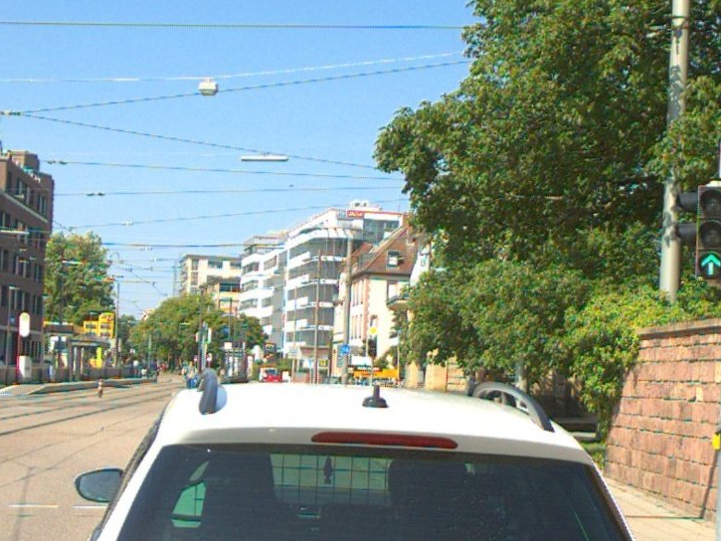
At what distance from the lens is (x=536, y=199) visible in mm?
29072

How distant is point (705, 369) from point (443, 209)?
1174cm

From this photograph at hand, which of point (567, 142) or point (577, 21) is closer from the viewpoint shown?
point (577, 21)

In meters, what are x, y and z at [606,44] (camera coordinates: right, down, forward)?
(3.80, -3.33, 25.20)

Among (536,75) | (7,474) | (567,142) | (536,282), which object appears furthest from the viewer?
(536,282)

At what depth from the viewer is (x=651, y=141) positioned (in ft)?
87.4

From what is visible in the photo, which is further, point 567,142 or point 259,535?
point 567,142

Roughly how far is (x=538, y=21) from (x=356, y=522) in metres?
25.0

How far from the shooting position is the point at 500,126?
82.7ft

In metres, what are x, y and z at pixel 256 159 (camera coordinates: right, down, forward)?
(-3.79, -3.80, 58.16)

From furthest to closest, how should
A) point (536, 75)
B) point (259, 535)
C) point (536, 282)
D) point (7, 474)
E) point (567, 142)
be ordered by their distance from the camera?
point (536, 282)
point (567, 142)
point (536, 75)
point (7, 474)
point (259, 535)

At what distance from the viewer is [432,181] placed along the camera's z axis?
28.7 m

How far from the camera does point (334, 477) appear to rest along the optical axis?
388 centimetres

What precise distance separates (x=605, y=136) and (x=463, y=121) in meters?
2.27

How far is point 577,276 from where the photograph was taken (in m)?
38.3

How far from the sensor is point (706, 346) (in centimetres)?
1821

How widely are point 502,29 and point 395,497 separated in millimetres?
21833

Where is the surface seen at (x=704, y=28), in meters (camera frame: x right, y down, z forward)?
(6.21, -4.15, 29.46)

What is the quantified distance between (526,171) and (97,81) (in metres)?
17.4

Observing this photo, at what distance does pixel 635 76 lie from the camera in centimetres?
2537

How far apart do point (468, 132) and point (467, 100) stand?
1.81ft

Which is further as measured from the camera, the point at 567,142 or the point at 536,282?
the point at 536,282

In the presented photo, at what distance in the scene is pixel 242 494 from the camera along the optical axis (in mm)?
3693
